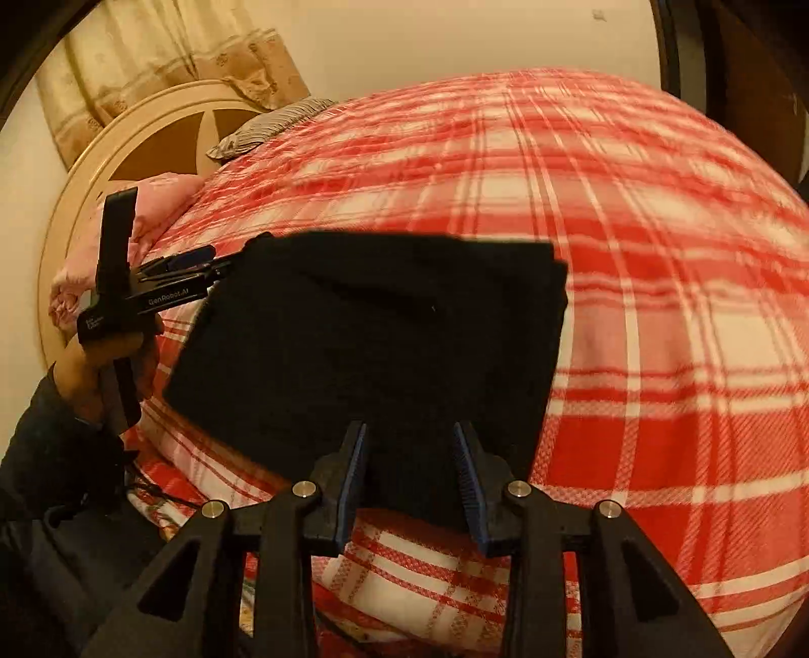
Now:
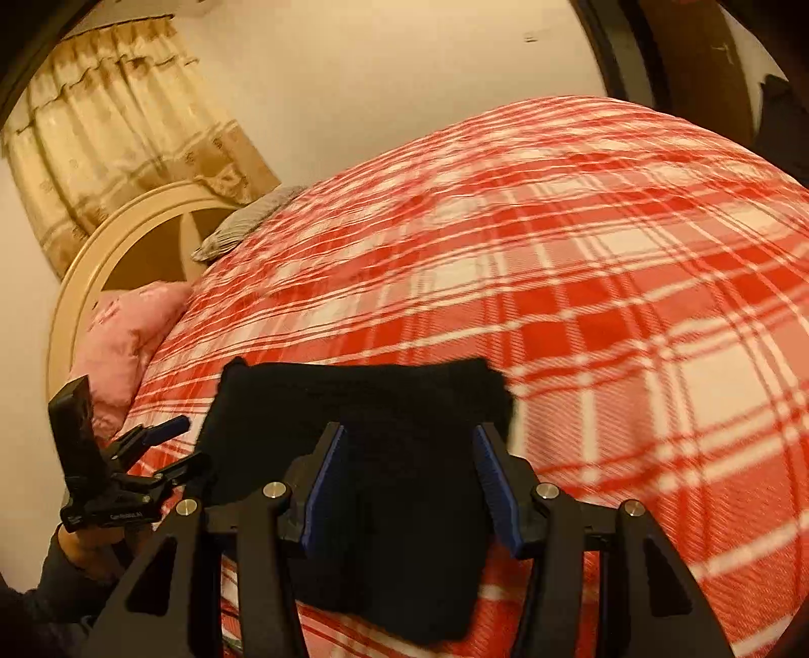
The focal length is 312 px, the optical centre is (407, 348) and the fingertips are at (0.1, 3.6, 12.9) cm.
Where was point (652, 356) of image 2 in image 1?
[689, 298]
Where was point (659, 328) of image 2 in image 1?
[696, 279]
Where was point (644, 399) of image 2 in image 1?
[683, 329]
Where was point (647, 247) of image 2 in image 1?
[687, 218]
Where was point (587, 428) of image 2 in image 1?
[631, 343]
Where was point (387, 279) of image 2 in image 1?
[429, 182]
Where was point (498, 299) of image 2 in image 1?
[547, 215]
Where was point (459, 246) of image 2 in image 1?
[507, 166]
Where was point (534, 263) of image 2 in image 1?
[583, 197]
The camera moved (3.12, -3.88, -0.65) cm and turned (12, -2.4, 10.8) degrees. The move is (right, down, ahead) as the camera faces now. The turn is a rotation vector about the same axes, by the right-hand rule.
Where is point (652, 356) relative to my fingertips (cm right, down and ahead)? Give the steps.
In image 1: (689, 298)
Lens distortion: too large to triangulate
Depth by eye ≈ 13.0 cm
Right of the camera ≈ 13.2 cm
Down from the camera ≈ 0.4 cm
Offset = (right, down, depth) - fingertips = (13.2, 0.4, 13.0) - (0.1, 3.6, 12.9) = (13.1, -3.2, 0.1) cm
Between the fingers? no
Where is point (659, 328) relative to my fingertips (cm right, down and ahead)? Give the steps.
In image 1: (696, 279)
Lens distortion: too large to triangulate
Depth by eye ≈ 13.8 cm
Right of the camera ≈ 14.7 cm
Down from the camera ≈ -1.2 cm
Offset = (right, down, depth) - fingertips = (14.7, -1.2, 13.8) - (0.1, 3.6, 12.9) = (14.6, -4.8, 0.9) cm
Between the fingers? no
